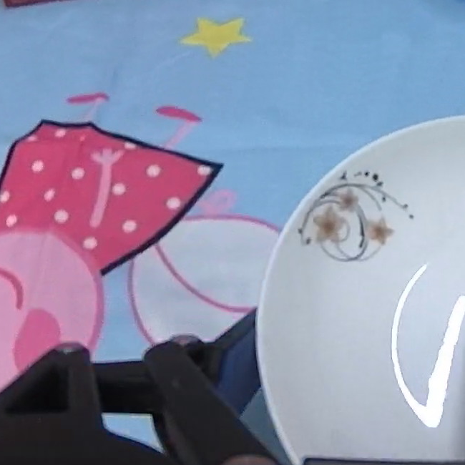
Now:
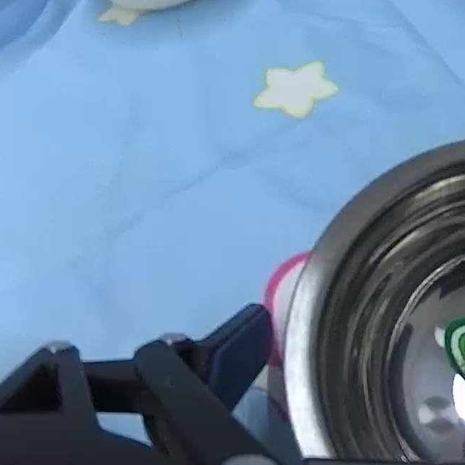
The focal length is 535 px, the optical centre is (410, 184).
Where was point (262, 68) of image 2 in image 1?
out of view
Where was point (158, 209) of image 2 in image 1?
out of view
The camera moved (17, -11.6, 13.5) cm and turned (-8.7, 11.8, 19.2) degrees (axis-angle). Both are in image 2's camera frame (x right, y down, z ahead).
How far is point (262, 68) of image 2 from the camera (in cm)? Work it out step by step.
In image 1: out of view, so can't triangulate
Estimated depth ~ 25.1 cm
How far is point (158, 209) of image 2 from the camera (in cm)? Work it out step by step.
In image 1: out of view, so can't triangulate
Estimated depth ~ 19.6 cm
